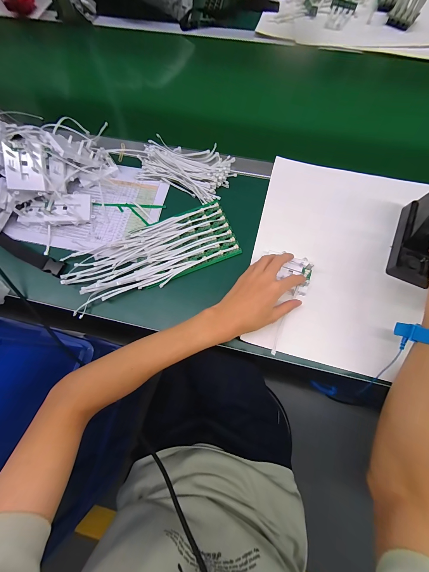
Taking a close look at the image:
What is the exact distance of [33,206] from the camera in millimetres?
451

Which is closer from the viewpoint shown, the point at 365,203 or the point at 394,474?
the point at 394,474

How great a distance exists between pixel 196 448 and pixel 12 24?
1.466 m

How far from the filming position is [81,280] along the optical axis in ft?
1.324

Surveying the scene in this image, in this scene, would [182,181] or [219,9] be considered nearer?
[182,181]

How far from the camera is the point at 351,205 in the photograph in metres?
0.473

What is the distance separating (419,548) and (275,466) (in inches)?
9.26

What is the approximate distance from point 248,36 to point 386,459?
96.4 cm

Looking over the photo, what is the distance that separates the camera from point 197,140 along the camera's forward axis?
38.85 inches

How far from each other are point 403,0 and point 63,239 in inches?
37.68

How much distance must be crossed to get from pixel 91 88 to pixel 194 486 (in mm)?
1590

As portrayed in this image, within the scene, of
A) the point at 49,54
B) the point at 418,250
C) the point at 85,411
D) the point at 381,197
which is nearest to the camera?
the point at 85,411

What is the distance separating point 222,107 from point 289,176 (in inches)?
23.27

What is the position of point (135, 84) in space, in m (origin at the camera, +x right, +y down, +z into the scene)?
(-0.291, -0.749, 0.850)

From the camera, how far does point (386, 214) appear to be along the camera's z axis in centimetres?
44.6

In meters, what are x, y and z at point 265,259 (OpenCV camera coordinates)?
(0.081, -0.043, 0.365)

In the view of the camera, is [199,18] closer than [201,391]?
No

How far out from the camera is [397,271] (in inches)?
15.24

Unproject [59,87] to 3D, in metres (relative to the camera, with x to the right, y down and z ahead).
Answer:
(-0.707, -0.906, 1.044)

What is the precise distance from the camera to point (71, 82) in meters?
1.061

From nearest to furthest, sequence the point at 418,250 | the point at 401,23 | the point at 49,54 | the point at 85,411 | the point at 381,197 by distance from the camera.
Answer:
the point at 85,411
the point at 418,250
the point at 381,197
the point at 401,23
the point at 49,54

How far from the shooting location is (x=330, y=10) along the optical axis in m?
0.615

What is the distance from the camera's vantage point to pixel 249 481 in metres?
0.390
